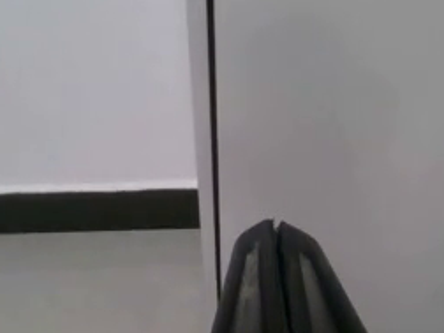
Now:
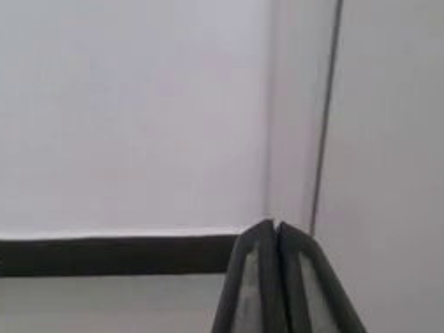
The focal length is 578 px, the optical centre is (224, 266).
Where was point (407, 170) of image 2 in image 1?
[330, 162]
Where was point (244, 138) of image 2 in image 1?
[172, 83]
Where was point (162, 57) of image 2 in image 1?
out of view
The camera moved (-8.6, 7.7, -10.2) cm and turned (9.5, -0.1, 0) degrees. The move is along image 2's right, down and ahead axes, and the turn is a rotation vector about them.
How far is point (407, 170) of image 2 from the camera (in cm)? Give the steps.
Same point in image 1: (330, 162)
Lens distortion: small
Corrected for the turn = (330, 162) rotated by (-9.5, 0.1, 0) degrees = (329, 259)
Shift in y = 259 - 170 = 89 px
Pixels from centre = 259 - 266 = -7 px
Depth = (focal length × move down - pixels from centre × move ahead) / shift = (578 × 7.7 - (-7) × (-10.2)) / 89 = (4450.6 - 71.4) / 89 = 4379.2 / 89 = 49.2 cm
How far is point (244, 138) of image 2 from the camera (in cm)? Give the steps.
Same point in image 1: (172, 83)
Lens distortion: small
Corrected for the turn = (172, 83) rotated by (-9.5, 0.1, 0) degrees = (175, 184)
Shift in x = 175 - 244 = -69 px
Pixels from centre = 175 - 224 = -49 px
Depth = (focal length × move right - pixels from centre × move ahead) / shift = (578 × (-8.6) - (-49) × (-10.2)) / (-69) = (-4970.8 - 499.8) / (-69) = -5470.6 / (-69) = 79.3 cm
